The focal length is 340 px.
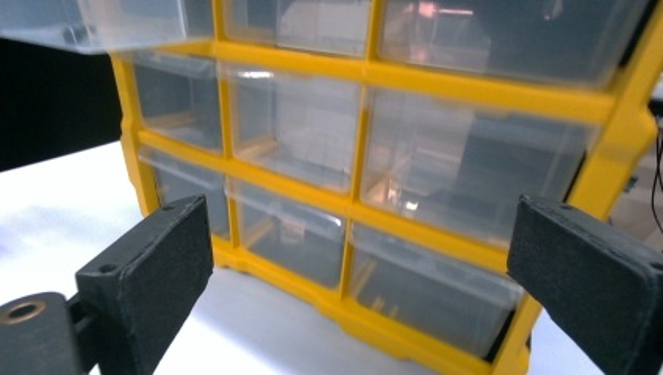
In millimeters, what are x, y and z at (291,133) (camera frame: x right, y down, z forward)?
(-29, -40, 254)

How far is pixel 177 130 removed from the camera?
31.7cm

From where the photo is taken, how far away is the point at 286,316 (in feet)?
0.972

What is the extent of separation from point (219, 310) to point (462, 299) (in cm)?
20.1

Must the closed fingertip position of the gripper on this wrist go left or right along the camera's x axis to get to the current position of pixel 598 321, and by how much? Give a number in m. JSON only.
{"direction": "right", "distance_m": 0.046}

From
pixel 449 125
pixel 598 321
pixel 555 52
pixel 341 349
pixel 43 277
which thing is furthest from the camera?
pixel 43 277

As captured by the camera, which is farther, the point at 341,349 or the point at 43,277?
the point at 43,277

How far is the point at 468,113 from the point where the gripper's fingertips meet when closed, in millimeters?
100

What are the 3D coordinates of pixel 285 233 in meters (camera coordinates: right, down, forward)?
(-0.040, 0.041, 0.300)

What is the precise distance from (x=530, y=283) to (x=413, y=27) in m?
0.148

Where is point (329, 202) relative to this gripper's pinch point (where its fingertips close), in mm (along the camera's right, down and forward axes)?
(-10, 4, 134)

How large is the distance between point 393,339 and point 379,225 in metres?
0.095

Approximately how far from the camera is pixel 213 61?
0.253 metres

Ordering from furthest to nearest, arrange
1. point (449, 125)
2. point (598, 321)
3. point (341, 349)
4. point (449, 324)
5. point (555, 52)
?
1. point (341, 349)
2. point (449, 324)
3. point (449, 125)
4. point (555, 52)
5. point (598, 321)

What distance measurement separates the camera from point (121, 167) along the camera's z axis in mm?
532

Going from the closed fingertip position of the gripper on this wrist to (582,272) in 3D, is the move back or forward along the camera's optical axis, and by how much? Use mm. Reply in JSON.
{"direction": "back", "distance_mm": 40}

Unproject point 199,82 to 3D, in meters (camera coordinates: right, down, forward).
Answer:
(-0.108, -0.086, 0.278)

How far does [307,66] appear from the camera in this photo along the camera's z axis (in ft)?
0.709

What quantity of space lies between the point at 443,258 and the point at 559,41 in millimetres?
133

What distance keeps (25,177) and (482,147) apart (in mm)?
601

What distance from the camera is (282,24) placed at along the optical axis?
0.223 meters

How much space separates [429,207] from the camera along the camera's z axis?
21.7 cm

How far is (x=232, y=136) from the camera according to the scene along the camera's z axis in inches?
11.16

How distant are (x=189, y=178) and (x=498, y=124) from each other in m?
0.257

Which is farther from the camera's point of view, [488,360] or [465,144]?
[488,360]

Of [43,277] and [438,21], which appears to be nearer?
[438,21]

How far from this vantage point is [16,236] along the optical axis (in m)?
0.367
